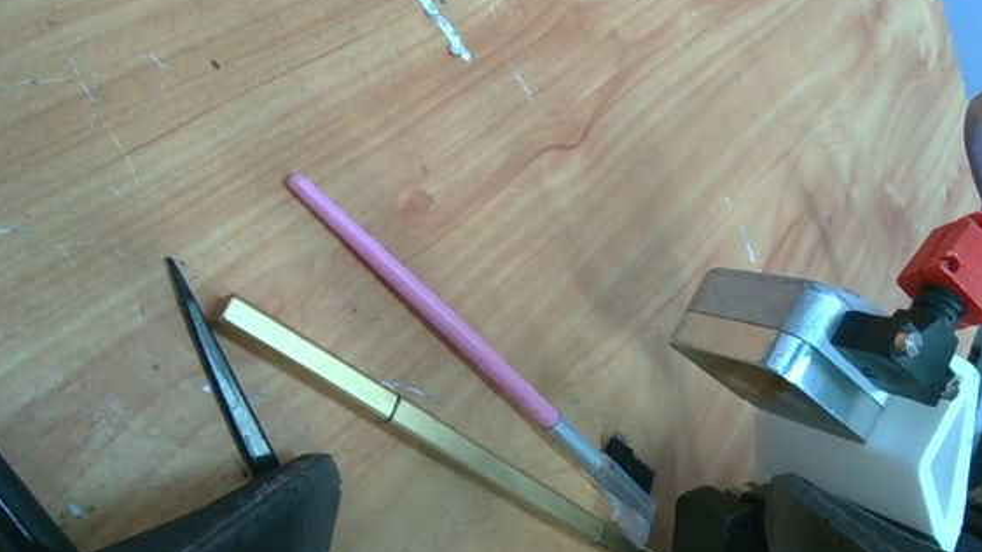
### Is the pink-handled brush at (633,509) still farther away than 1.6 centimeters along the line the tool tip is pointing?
yes

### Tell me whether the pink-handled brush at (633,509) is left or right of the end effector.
right

